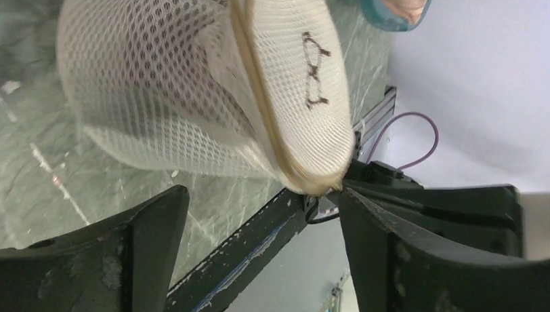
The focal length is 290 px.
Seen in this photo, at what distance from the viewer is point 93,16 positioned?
0.456ft

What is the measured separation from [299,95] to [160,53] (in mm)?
84

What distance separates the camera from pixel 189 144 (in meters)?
0.17

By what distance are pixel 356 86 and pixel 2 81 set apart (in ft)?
1.59

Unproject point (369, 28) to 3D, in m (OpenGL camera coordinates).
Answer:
(0.163, 0.220, -0.503)

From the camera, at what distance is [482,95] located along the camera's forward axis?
0.57 metres

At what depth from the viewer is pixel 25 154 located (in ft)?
0.63

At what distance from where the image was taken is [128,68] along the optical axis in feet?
0.46

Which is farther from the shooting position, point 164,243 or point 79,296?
point 164,243

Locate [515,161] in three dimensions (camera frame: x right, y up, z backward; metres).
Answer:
(0.491, -0.012, -0.593)

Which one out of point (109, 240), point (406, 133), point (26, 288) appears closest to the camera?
point (26, 288)

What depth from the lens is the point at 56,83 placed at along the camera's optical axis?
19.3 centimetres

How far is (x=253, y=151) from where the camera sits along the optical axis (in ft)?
0.55

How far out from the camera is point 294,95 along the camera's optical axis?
17.9 centimetres

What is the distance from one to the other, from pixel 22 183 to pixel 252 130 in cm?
16.6

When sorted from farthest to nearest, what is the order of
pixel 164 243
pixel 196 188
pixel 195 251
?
pixel 195 251 > pixel 196 188 > pixel 164 243

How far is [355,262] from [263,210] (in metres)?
0.32

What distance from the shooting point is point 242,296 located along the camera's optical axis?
45.7 centimetres

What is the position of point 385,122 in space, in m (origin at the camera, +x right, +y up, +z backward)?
(0.270, 0.081, -0.712)

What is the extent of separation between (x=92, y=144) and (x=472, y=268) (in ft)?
0.81

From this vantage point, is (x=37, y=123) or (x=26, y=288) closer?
(x=26, y=288)

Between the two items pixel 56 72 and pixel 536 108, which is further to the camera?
pixel 536 108

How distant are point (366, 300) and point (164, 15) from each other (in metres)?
0.15
